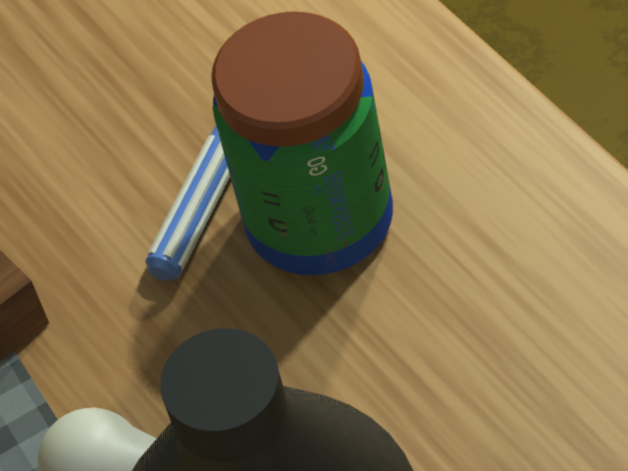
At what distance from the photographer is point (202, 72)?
103.7cm

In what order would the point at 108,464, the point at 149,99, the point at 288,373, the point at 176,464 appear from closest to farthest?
the point at 176,464, the point at 108,464, the point at 288,373, the point at 149,99

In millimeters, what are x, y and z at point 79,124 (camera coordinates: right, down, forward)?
(-106, -50, 1029)

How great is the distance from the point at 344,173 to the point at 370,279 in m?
0.068

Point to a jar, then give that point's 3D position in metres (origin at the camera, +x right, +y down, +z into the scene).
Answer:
(302,142), at (-0.004, -0.036, 0.888)

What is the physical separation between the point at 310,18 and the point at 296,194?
0.231ft

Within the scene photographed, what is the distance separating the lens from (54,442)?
2.909 feet

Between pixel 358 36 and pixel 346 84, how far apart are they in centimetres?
15.5

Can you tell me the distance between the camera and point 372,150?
3.015 ft

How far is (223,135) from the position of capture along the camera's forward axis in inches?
35.64

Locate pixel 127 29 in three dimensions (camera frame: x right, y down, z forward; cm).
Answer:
(-8.7, -9.5, 105.8)

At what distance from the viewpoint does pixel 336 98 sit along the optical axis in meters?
0.883

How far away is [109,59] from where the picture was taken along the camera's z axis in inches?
41.31

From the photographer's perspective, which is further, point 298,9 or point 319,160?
point 298,9

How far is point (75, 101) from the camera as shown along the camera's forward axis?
1037 mm

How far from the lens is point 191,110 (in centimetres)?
102.5

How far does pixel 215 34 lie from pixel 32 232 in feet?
0.426

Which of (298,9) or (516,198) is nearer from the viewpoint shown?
(516,198)
